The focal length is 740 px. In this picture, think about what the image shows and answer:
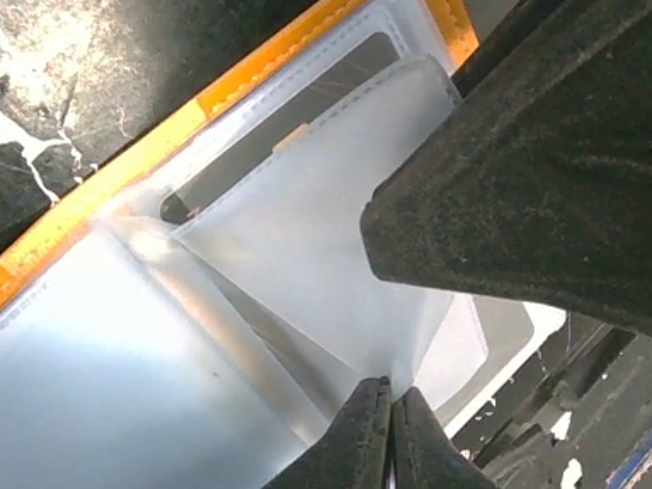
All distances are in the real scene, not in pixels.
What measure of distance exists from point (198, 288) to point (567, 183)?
0.073 m

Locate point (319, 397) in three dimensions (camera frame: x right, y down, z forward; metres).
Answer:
(-0.001, 0.032, 0.153)

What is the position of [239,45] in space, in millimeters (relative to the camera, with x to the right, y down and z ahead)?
(-15, -35, 135)

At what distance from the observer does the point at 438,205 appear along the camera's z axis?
101 millimetres

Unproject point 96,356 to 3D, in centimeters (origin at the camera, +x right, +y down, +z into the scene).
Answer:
(-4.0, 2.0, 13.3)

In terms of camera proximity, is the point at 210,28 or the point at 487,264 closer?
the point at 487,264

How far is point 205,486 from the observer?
0.494 feet

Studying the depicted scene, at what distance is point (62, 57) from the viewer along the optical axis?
120 millimetres

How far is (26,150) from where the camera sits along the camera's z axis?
0.121m

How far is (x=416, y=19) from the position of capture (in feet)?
0.491

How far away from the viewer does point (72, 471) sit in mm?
136

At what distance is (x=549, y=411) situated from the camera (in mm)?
241

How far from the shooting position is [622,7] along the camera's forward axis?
2.88 inches

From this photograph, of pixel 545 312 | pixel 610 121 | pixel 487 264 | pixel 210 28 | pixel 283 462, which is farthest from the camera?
pixel 545 312

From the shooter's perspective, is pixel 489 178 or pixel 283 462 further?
pixel 283 462

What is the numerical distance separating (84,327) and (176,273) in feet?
0.059

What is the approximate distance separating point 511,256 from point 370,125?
45 mm

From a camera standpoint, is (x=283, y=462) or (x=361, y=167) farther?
(x=283, y=462)

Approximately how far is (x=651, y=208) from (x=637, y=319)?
15 mm

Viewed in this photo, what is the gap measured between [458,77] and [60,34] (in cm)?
6.1

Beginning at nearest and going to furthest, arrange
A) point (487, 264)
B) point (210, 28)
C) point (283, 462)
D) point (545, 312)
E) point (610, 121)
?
point (610, 121), point (487, 264), point (210, 28), point (283, 462), point (545, 312)

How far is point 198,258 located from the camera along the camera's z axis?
13.4 centimetres
